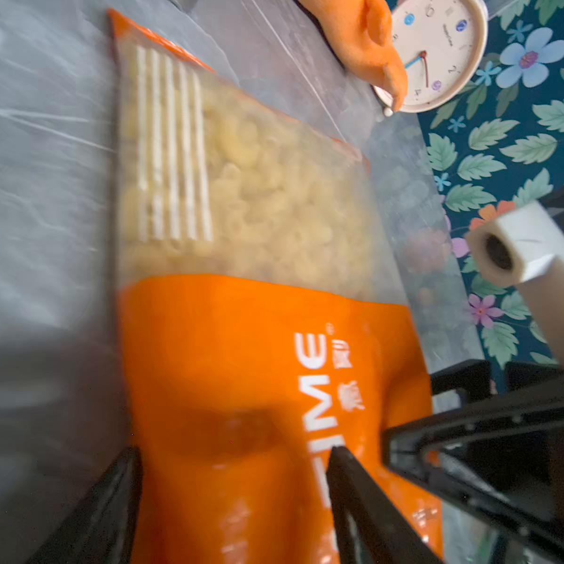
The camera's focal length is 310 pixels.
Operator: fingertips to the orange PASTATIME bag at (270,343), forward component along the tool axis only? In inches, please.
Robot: 1.1 inches
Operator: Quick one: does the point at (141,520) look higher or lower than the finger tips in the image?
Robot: lower
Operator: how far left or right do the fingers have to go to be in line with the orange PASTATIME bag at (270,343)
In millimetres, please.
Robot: 12 millimetres to the right
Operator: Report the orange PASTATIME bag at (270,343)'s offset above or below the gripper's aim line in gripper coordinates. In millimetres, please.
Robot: 21 millimetres up
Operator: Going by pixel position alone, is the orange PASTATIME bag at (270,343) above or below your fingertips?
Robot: above
